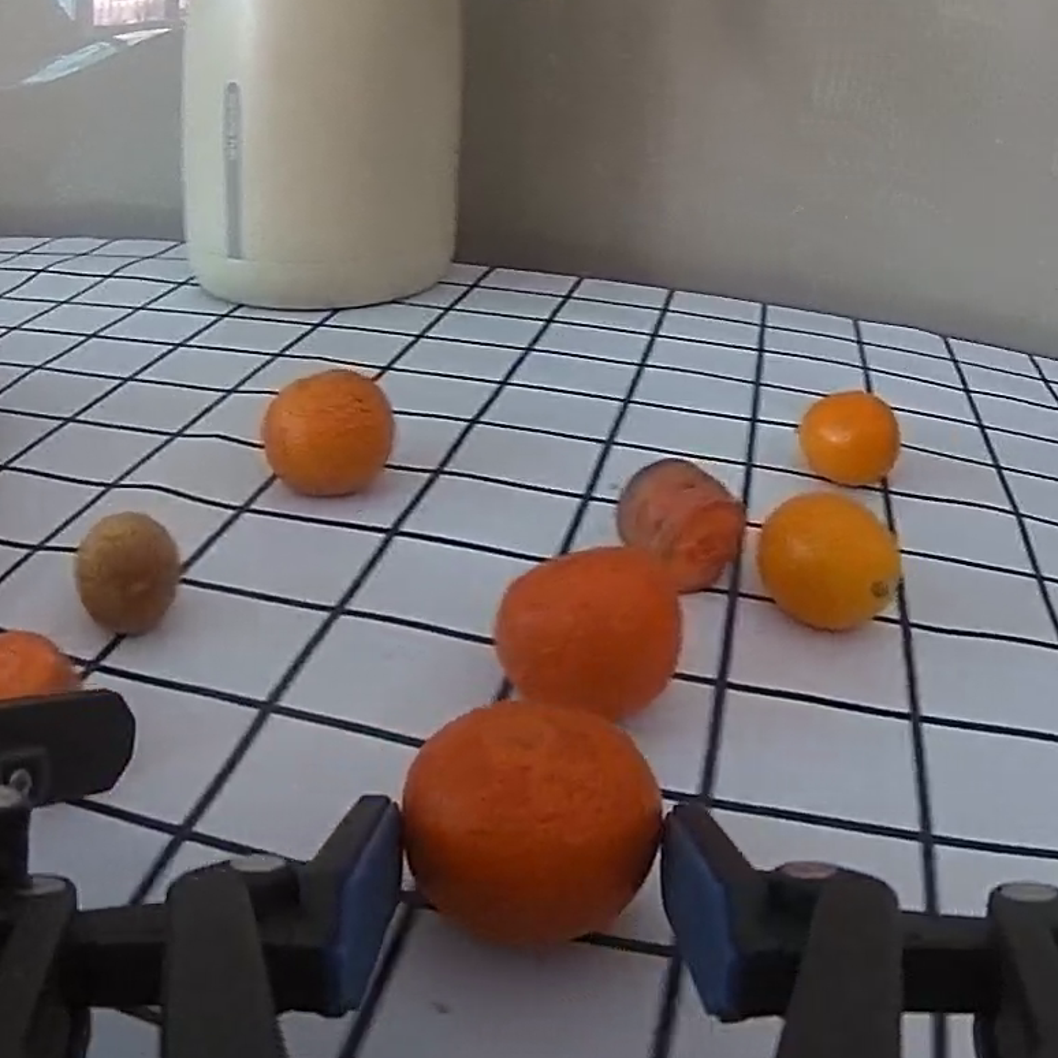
If two balls were rolled at equal speed straight from the camera, one to the orange fruit near (531,807) and one to the round orange near (326,431), which object would be hit first, the orange fruit near (531,807) or the round orange near (326,431)? -> the orange fruit
If paper is unrolled rightward across the image from beyond both, which of the round orange near (326,431) or the small brown fruit near (129,561) vanishes under it first? -> the small brown fruit
Along the image's horizontal, which way should someone push the small brown fruit near (129,561) to move it toward the orange fruit near (531,807), left or right? -> right
Assuming identical actual sizes, which would cover fewer pixels: the small brown fruit near (129,561) or the orange fruit near (531,807)? -> the small brown fruit
From the camera's viewpoint, should the round orange near (326,431) be moved right or left to close the sideways gap to the tangerine near (849,431)? -> right
Listing them right to left as the camera sees them, which should I name first, the tangerine near (849,431) or the orange fruit near (531,807)? -> the tangerine
